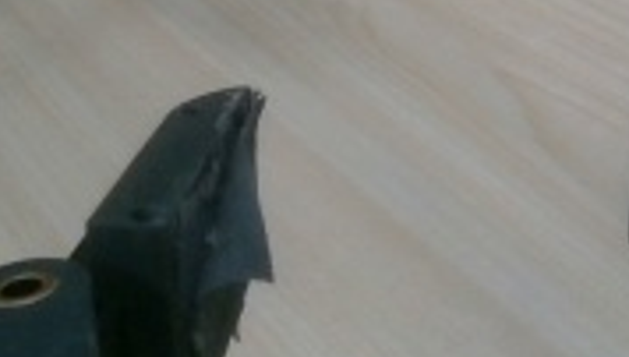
Question: How far does the camera sit from point column 422, row 185? Give it in mm. No need to be exact.
Answer: Point column 422, row 185 is at a depth of 247 millimetres.

Question: From point column 415, row 75, how far is point column 93, row 277? Give it in mm. No need to be exact.
Answer: The distance of point column 415, row 75 from point column 93, row 277 is about 218 millimetres.

Question: What's the range from the camera to point column 404, row 189? Give it in mm. No need to be exact.
Answer: Point column 404, row 189 has a depth from the camera of 248 millimetres.

